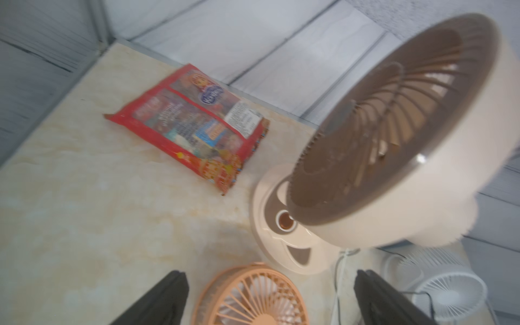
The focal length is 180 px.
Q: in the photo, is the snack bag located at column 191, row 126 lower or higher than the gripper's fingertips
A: Higher.
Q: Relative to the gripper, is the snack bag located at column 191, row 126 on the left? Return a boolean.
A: True
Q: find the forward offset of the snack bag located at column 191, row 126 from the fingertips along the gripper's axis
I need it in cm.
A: About 26 cm.
